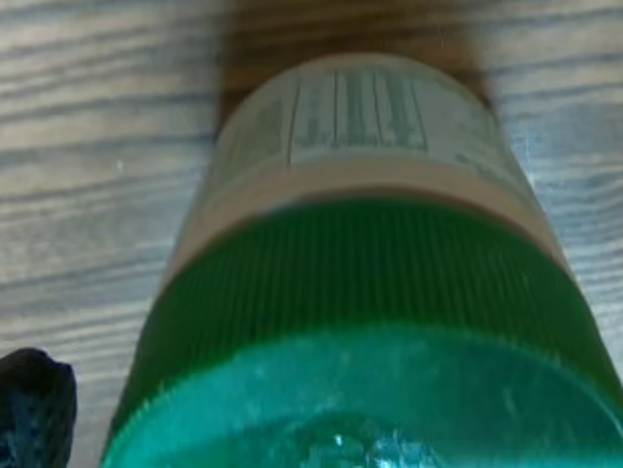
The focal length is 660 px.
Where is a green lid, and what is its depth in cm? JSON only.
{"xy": [376, 378], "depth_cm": 6.6}
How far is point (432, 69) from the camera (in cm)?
13.6
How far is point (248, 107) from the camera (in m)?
0.12
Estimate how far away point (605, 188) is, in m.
0.15
